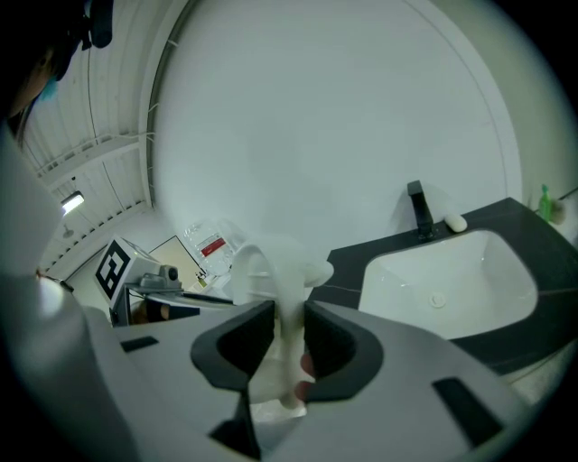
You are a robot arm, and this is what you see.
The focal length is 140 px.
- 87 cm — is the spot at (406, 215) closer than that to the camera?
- yes
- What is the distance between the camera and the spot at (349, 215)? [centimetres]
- around 49 cm
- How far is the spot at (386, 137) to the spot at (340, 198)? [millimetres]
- around 257 mm
